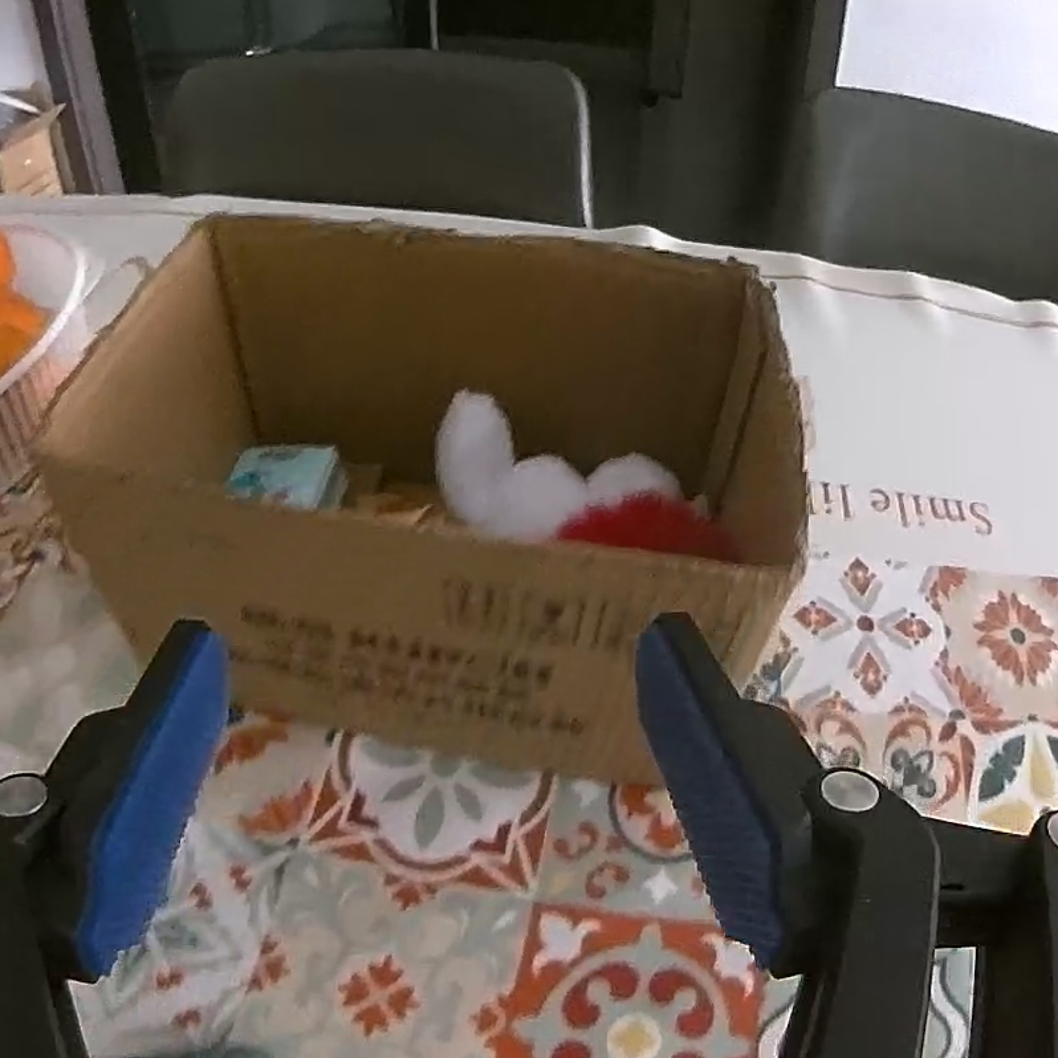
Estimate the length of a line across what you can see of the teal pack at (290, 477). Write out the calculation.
Real size: about 5.7 cm
Edge pixels: (228, 477), (348, 477)
Size in the image = 348 - 228 = 120 px
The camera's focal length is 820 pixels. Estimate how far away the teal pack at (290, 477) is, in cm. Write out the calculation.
Distance = focal length * real size / size in the image = 820 * 5.7 / 120 = 39.0 cm
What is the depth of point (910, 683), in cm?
31.6
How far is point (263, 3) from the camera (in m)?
1.456
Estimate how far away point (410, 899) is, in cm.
26.7
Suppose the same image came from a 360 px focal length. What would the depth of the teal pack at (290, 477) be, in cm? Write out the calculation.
Distance = focal length * real size / size in the image = 360 * 5.7 / 120 = 17.1 cm
